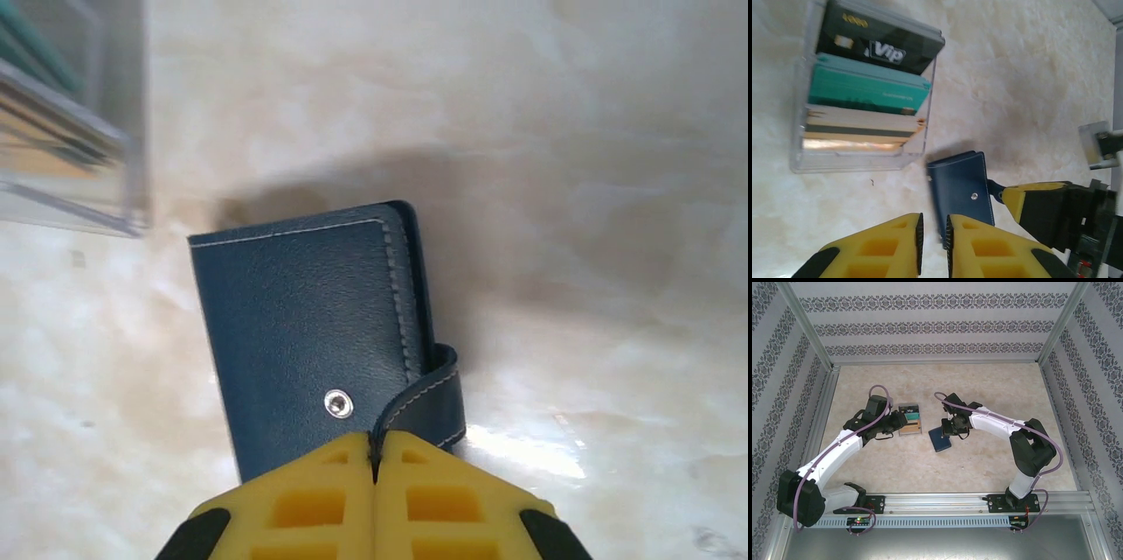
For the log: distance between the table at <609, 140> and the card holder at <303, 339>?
3.8 inches

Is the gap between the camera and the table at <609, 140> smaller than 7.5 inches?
yes

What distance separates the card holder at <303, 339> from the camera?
5.0 inches

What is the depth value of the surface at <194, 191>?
6.2 inches

